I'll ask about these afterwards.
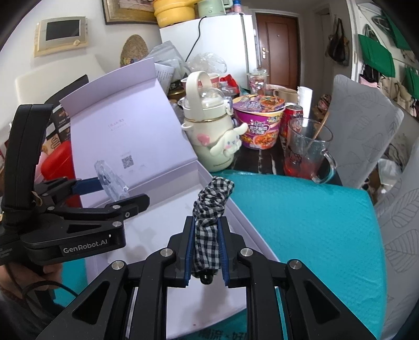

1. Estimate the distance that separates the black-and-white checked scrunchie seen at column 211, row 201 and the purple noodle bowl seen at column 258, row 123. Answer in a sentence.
Between the black-and-white checked scrunchie seen at column 211, row 201 and the purple noodle bowl seen at column 258, row 123, the distance is 0.257 m.
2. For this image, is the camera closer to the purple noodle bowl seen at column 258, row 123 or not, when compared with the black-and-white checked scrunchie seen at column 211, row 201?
no
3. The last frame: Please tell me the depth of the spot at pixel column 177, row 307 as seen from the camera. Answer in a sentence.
The distance from the camera to the spot at pixel column 177, row 307 is 0.155 m.
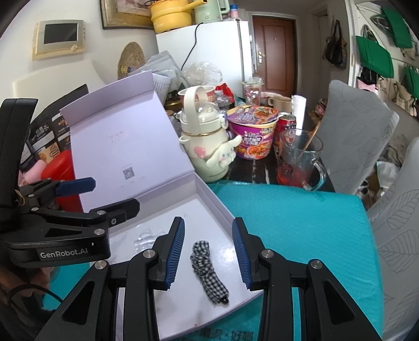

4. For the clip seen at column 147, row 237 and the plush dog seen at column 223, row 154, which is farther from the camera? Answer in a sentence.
Comparing the plush dog seen at column 223, row 154 and the clip seen at column 147, row 237, the more distant object is the plush dog.
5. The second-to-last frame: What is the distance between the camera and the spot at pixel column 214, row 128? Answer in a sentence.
The distance between the lens and the spot at pixel column 214, row 128 is 0.260 m.
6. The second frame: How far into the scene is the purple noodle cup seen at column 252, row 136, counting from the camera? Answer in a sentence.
In camera coordinates, the purple noodle cup seen at column 252, row 136 has a depth of 0.364 m.
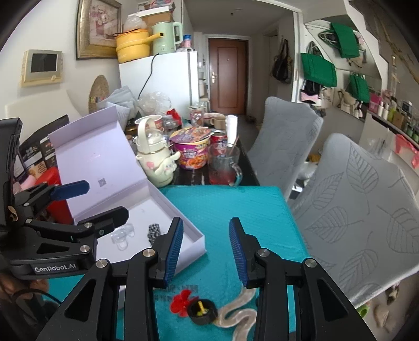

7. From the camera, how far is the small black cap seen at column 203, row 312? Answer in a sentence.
The small black cap seen at column 203, row 312 lies at roughly 0.168 m from the camera.
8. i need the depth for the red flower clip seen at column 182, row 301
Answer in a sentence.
Looking through the camera, the red flower clip seen at column 182, row 301 is about 0.192 m away.
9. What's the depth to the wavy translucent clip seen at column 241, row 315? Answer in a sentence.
The picture puts the wavy translucent clip seen at column 241, row 315 at a depth of 0.166 m.
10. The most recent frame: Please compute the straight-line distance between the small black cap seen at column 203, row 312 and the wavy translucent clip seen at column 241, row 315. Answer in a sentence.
The 3D distance between the small black cap seen at column 203, row 312 and the wavy translucent clip seen at column 241, row 315 comes to 0.055 m.
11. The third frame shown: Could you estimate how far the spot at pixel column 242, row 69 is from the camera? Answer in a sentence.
From where the picture was taken, the spot at pixel column 242, row 69 is about 3.073 m away.
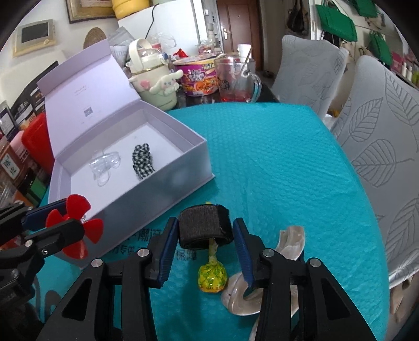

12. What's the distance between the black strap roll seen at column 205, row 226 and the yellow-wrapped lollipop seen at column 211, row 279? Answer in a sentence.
The distance from the black strap roll seen at column 205, row 226 to the yellow-wrapped lollipop seen at column 211, row 279 is 0.044 m.
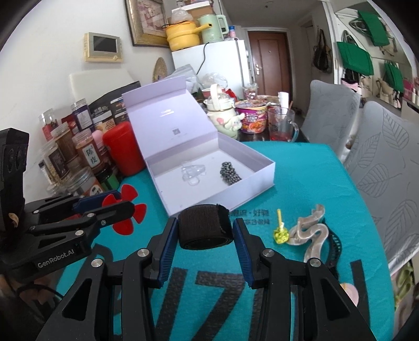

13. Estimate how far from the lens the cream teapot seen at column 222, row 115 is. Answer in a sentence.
The z-distance from the camera to the cream teapot seen at column 222, row 115 is 0.451 m.
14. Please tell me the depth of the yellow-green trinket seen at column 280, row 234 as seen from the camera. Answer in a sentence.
The yellow-green trinket seen at column 280, row 234 appears at a camera distance of 0.215 m.
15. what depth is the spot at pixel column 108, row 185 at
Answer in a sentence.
The camera sees the spot at pixel column 108, row 185 at a depth of 0.390 m.
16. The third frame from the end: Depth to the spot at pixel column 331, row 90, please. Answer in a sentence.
The z-distance from the camera to the spot at pixel column 331, row 90 is 1.268 m.
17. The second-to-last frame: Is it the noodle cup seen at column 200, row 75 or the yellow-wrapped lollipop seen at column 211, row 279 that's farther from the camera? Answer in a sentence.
Checking the noodle cup seen at column 200, row 75 against the yellow-wrapped lollipop seen at column 211, row 279, the farther from the camera turns out to be the noodle cup.
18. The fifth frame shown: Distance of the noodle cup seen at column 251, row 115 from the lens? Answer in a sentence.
From the look of it, the noodle cup seen at column 251, row 115 is 0.517 m from the camera.
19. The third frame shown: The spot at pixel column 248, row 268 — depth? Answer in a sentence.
The spot at pixel column 248, row 268 lies at roughly 0.071 m from the camera.
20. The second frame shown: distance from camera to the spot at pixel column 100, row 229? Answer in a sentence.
Measured from the camera, the spot at pixel column 100, row 229 is 0.081 m away.
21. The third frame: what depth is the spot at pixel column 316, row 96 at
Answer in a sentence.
The range from the camera to the spot at pixel column 316, row 96 is 1.261 m.
